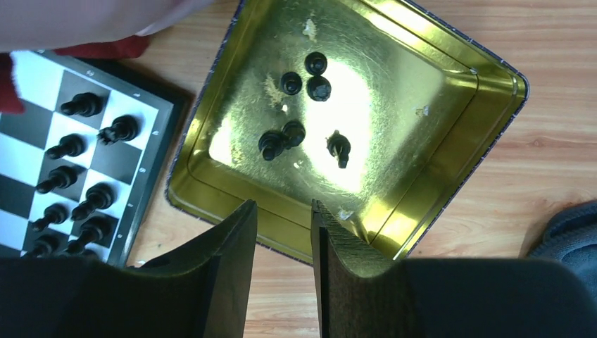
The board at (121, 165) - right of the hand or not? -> No.
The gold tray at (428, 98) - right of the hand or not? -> Yes.
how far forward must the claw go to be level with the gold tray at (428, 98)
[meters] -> 0.101 meters.
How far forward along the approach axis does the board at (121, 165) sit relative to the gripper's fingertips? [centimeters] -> 6.3 centimeters.
